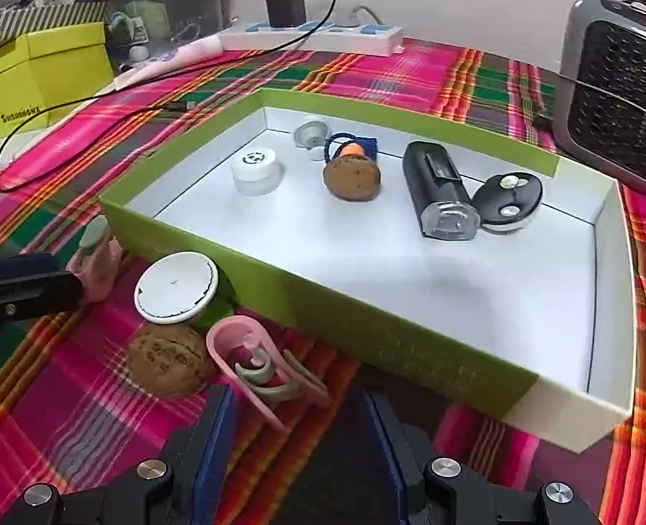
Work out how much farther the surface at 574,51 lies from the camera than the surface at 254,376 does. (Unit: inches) 2.7 inches.
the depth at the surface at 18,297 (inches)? 4.9 inches.
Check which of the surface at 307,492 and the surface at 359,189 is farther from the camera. The surface at 359,189.
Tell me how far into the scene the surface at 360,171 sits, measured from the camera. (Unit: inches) 7.7 inches.
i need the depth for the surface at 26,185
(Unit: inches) 10.9 inches.
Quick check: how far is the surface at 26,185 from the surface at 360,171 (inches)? 11.8 inches.
